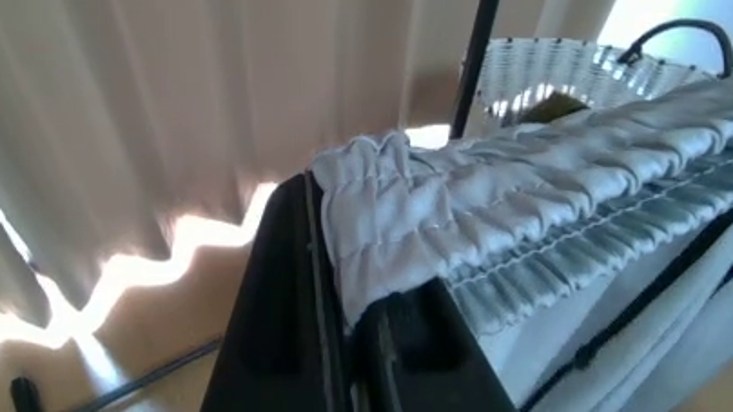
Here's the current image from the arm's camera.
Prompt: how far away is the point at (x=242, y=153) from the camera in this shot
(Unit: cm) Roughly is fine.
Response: 105cm

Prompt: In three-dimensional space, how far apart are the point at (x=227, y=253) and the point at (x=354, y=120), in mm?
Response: 372mm

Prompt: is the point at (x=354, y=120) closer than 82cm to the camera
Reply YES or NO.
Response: NO

